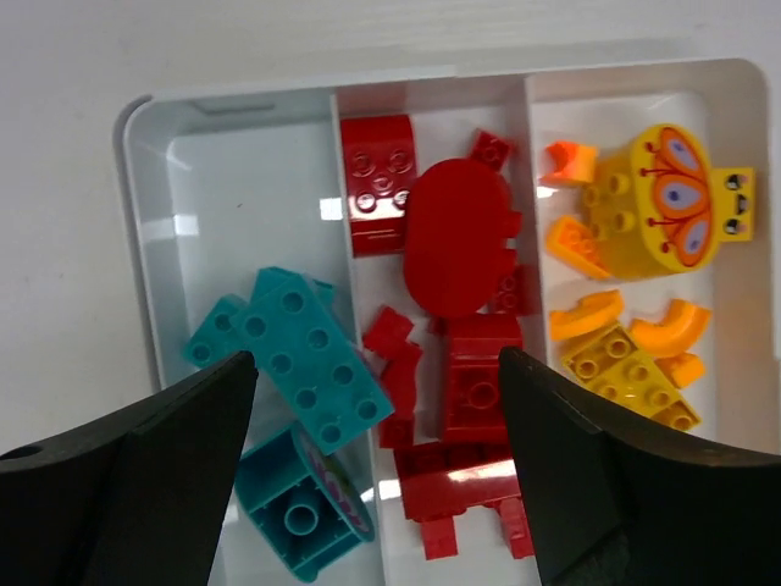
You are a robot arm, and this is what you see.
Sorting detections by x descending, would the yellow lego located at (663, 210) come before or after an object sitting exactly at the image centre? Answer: Before.
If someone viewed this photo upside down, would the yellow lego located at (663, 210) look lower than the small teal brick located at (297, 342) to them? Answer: Yes.
